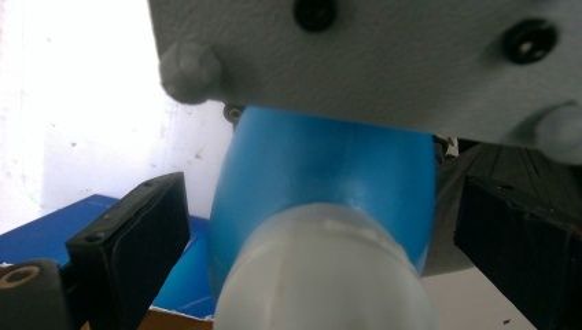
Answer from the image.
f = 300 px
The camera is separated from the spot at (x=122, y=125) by 36.0 centimetres.
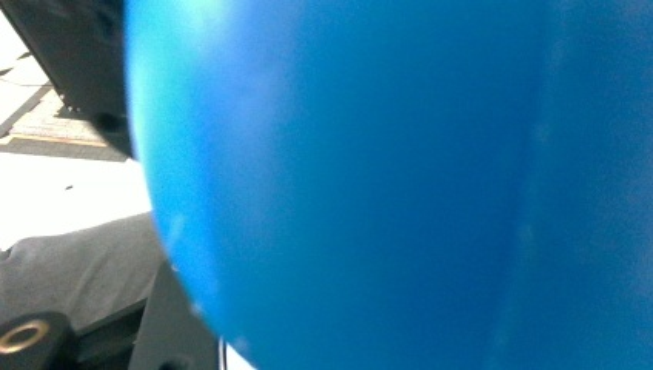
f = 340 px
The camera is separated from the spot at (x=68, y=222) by 102.6 centimetres.
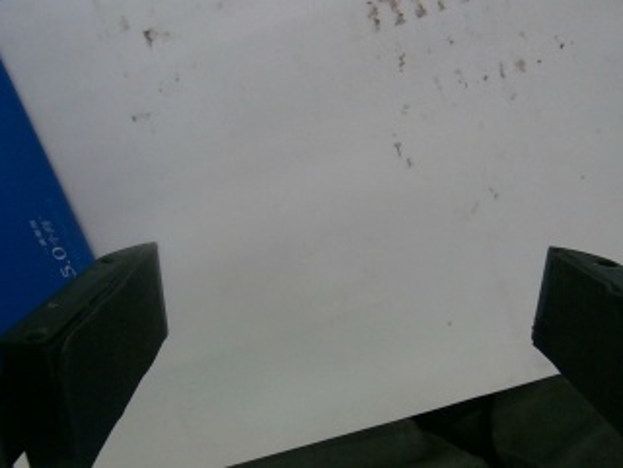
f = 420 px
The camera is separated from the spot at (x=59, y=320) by 6.5 centimetres.
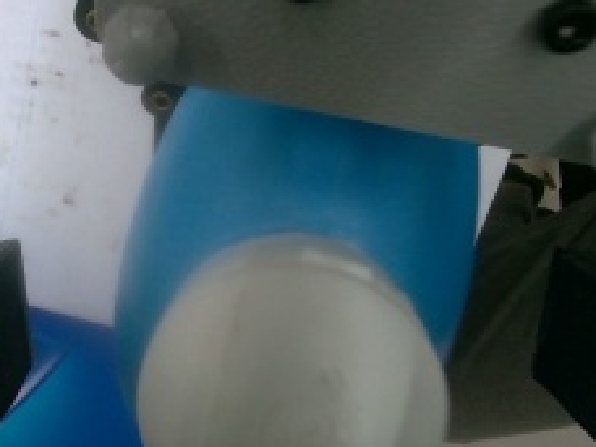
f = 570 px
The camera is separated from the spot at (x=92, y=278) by 36.7 centimetres.
